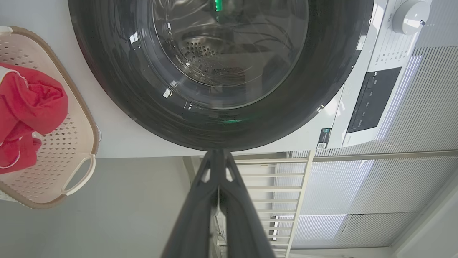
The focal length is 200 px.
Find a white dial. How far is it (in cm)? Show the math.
Position in the image: (409, 15)
Endpoints: (394, 13), (425, 20)
Span in the image = √((425 − 394)² + (20 − 13)²) = 32 px
True span ≈ 5.7 cm
Distance = focal length × true span ÷ span in the image = 200 × 5.7 ÷ 32 = 35.6 cm
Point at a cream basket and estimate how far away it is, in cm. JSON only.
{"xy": [79, 113], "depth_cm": 46.9}
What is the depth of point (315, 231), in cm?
258.0
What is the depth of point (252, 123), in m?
0.438
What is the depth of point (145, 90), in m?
0.406
